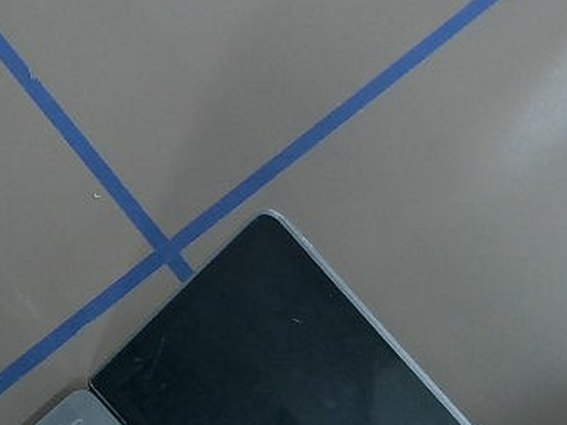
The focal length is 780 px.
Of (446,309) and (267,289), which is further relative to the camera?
(446,309)

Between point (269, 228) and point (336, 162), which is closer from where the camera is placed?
point (269, 228)

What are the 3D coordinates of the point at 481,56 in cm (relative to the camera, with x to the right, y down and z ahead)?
(12.6, -9.9, 50.8)

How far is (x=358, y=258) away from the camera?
479 millimetres

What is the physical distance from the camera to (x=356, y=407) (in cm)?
32.1

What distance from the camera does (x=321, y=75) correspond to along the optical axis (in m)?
0.493

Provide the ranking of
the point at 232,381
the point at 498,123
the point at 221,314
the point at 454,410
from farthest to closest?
the point at 498,123 > the point at 232,381 > the point at 221,314 > the point at 454,410

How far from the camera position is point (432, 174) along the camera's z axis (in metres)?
0.492

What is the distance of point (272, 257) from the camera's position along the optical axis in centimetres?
30.6

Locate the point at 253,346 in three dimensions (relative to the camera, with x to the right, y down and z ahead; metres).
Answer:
(-0.013, 0.059, 0.341)

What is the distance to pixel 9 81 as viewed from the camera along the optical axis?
468mm

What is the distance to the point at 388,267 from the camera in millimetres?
481

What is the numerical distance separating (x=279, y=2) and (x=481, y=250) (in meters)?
0.200

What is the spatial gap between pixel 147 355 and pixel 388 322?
0.516 ft

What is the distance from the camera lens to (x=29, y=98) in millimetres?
468

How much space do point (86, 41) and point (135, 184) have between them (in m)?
0.094

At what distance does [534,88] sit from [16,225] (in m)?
0.333

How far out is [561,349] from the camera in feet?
1.595

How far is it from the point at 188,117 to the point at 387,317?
17.2 cm

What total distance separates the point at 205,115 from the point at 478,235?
18.5 centimetres

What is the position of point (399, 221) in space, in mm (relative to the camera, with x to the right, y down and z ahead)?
(71, 6, 486)

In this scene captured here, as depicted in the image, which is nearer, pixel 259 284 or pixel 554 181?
pixel 259 284

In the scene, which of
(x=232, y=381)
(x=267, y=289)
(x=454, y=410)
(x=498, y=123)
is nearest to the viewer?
(x=454, y=410)
